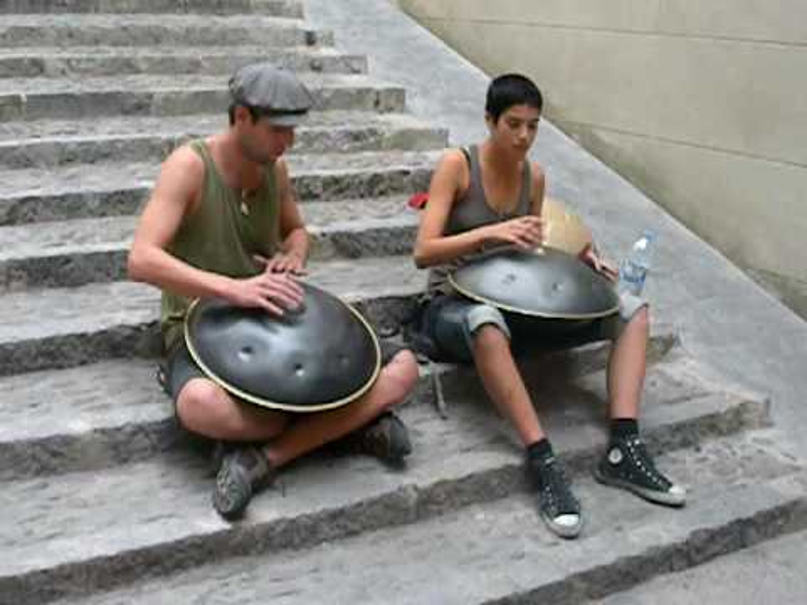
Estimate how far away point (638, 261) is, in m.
3.854
